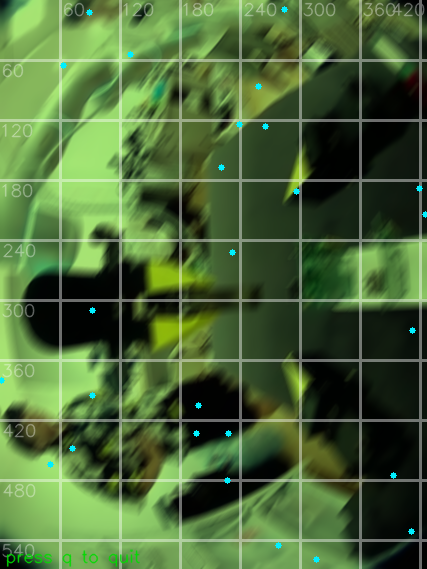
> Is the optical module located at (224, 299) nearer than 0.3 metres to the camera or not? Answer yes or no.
Yes.
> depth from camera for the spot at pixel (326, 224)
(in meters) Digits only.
0.29
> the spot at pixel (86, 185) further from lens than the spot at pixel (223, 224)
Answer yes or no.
Yes.
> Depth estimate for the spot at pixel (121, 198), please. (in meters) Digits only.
2.48
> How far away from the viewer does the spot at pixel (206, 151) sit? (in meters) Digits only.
1.79
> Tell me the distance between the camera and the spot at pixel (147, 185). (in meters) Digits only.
2.23
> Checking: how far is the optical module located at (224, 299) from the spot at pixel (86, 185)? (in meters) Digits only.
3.06
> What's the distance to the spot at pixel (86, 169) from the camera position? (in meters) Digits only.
2.19
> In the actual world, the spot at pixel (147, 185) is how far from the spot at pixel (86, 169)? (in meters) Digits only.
1.04
